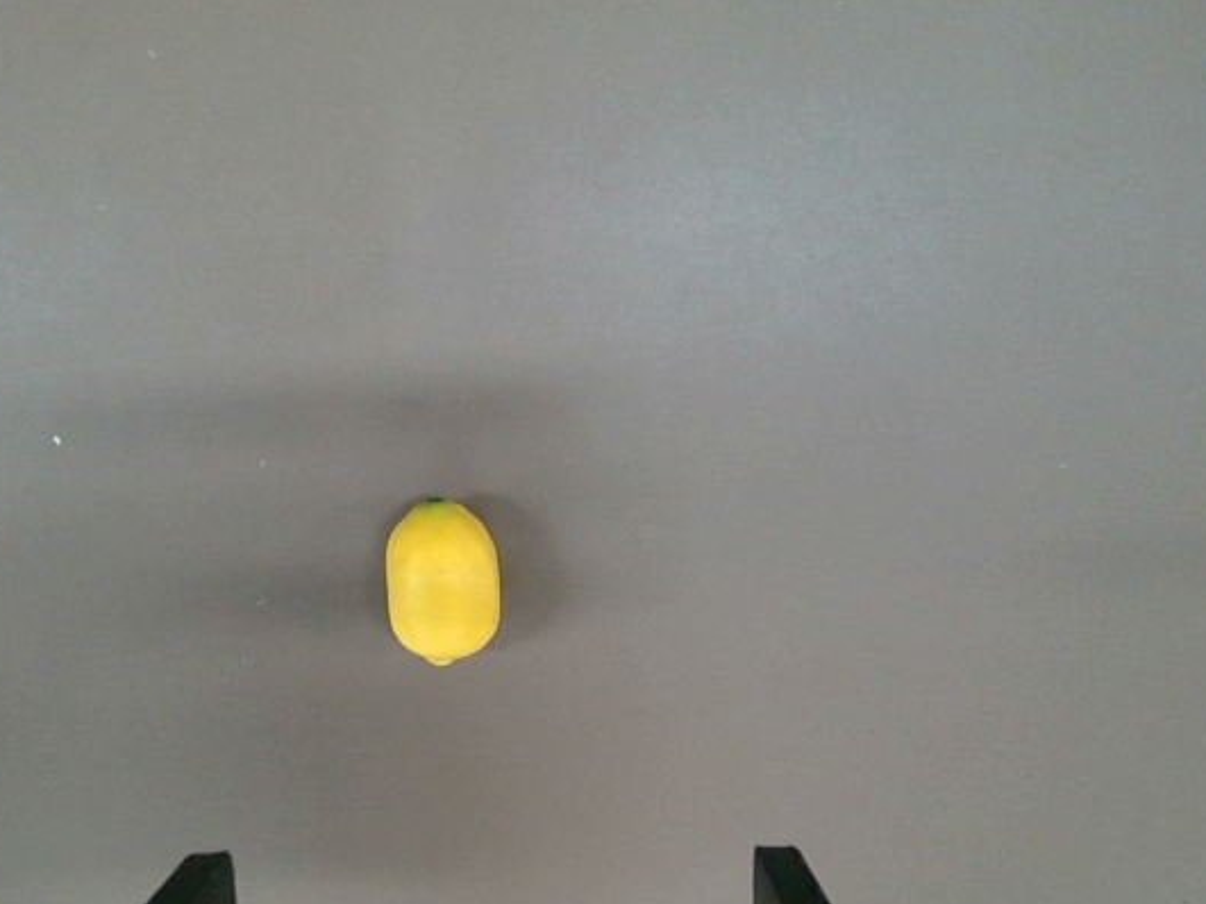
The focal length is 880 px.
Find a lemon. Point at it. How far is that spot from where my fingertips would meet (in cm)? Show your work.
Where the fingertips would meet: pixel (495, 864), depth ≈ 16.4 cm
Lemon: pixel (444, 584), depth ≈ 44.7 cm
Forward = object depth − fingertip depth = 44.7 − 16.4 = 28.3 cm
Right of the fingertips ≈ -4.4 cm
Down from the fingertips ≈ -3.9 cm
Distance = √(forward² + right² + down²) = √(28.3² + (-4.4)² + (-3.9)²) = 28.9 cm
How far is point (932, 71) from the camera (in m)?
0.428
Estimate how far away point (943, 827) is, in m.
0.537
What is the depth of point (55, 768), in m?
0.551
